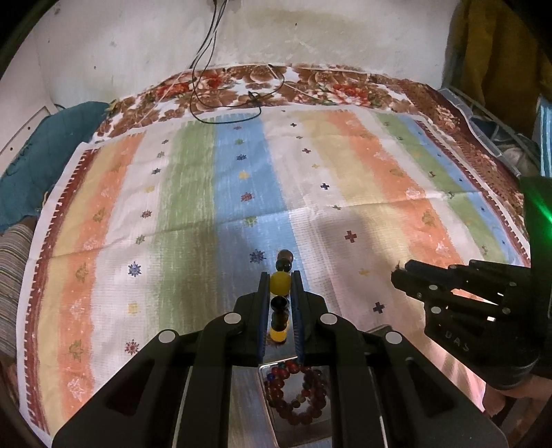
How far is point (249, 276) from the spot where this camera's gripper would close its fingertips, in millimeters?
149

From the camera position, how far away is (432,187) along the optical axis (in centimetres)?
40.0

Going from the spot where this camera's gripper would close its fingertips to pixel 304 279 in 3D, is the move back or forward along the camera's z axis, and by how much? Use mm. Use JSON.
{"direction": "forward", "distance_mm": 140}

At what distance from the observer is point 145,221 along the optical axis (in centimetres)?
31.2

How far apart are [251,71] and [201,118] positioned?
340 millimetres

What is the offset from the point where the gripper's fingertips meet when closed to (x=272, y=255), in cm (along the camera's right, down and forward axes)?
(-0.9, 0.4, 16.0)

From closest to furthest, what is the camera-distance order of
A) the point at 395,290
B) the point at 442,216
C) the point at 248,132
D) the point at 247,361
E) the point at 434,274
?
the point at 247,361
the point at 434,274
the point at 395,290
the point at 442,216
the point at 248,132

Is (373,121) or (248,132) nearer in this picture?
(248,132)

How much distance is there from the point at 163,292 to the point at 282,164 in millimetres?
310

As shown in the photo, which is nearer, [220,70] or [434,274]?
[434,274]

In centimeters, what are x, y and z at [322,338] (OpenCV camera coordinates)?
(1.6, 4.3, 7.2)

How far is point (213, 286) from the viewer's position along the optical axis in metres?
0.259

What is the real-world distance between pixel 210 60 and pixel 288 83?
0.339m

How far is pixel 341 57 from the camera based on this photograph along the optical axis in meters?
0.679

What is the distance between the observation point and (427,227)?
0.329 metres

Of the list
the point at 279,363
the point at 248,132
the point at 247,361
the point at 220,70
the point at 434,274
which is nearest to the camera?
the point at 247,361

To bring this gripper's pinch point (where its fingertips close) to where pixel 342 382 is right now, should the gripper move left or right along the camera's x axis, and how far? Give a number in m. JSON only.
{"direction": "right", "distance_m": 0.019}

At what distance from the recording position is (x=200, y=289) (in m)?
0.255

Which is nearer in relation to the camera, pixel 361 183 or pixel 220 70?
pixel 361 183

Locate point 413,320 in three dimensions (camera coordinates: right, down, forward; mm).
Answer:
(184, 129, 229)

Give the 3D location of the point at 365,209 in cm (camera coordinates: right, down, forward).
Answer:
(14.7, -3.2, 34.2)

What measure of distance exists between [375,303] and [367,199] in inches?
7.44

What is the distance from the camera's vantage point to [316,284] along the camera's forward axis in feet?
0.875

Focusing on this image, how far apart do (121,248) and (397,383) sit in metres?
0.374

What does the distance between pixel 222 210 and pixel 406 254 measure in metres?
0.307

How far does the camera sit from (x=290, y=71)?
2.137 ft

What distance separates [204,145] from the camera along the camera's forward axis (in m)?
0.440
